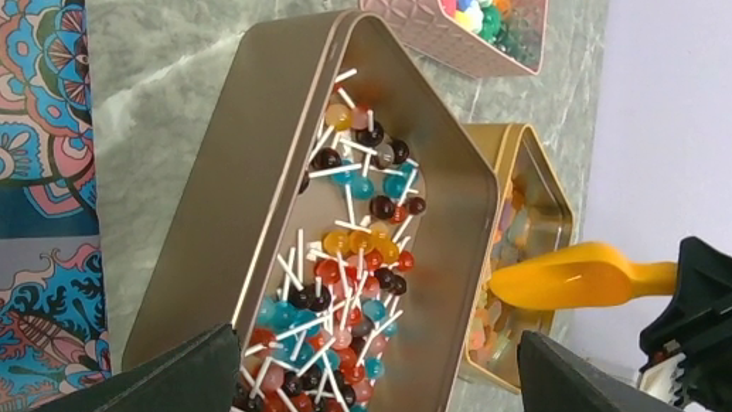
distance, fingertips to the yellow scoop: 35 centimetres
